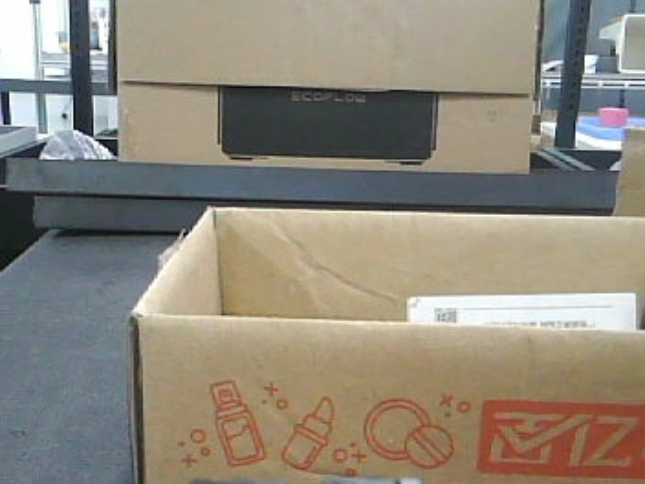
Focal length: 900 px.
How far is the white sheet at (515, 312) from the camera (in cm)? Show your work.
Physical span ≈ 10.3 cm
Endpoints: (407, 312), (638, 312)
Apparent span = 638 − 407 = 231 px
Depth = focal length × physical span / apparent span = 900 × 10.3 / 231 = 40.1 cm
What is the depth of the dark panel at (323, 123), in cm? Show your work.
Physical span ≈ 25.0 cm
Endpoints: (220, 121), (434, 126)
Apparent span = √((434 − 220)² + (126 − 121)²) = 214 px
Depth = focal length × physical span / apparent span = 900 × 25.0 / 214 = 105.1 cm
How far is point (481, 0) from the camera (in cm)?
101.2
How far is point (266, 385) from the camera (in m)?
0.260
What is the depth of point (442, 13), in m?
1.015
